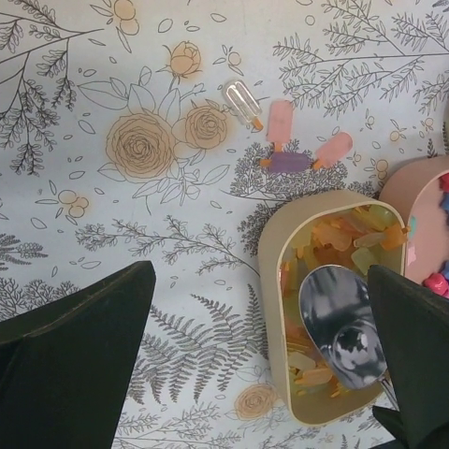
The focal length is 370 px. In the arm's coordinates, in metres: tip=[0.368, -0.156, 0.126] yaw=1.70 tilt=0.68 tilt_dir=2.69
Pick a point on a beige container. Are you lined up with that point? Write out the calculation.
Beige container: at (317, 409)
Where the gripper would land if lowered straight down: (196, 207)
Error right in the picture ~ 0.086 m
Error up in the picture ~ -0.178 m
Picture right, in the arm's axes = (cos(yaw), sin(yaw)) = (cos(1.70), sin(1.70)) = (-0.129, 0.992)
Picture up, in the arm's axes = (-sin(yaw), cos(yaw)) = (-0.992, -0.129)
Move = error right * picture right + error up * picture up = 0.086 * (-0.129, 0.992) + (-0.178) * (-0.992, -0.129) = (0.165, 0.108) m
New position = tip + move = (0.368, -0.156) + (0.165, 0.108) = (0.533, -0.048) m
Length of the move = sqrt(0.165**2 + 0.108**2) = 0.197 m
Lined up (within 0.02 m)? 0.197 >= 0.02, so no
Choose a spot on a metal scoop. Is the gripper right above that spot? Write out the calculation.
Metal scoop: at (338, 318)
Where the gripper would land if lowered straight down: (196, 207)
Error right in the picture ~ 0.084 m
Error up in the picture ~ -0.077 m
Picture right, in the arm's axes = (cos(yaw), sin(yaw)) = (cos(1.70), sin(1.70)) = (-0.129, 0.992)
Picture up, in the arm's axes = (-sin(yaw), cos(yaw)) = (-0.992, -0.129)
Move = error right * picture right + error up * picture up = 0.084 * (-0.129, 0.992) + (-0.077) * (-0.992, -0.129) = (0.066, 0.093) m
New position = tip + move = (0.368, -0.156) + (0.066, 0.093) = (0.434, -0.063) m
Length of the move = sqrt(0.066**2 + 0.093**2) = 0.114 m
Lined up (within 0.02 m)? 0.114 >= 0.02, so no
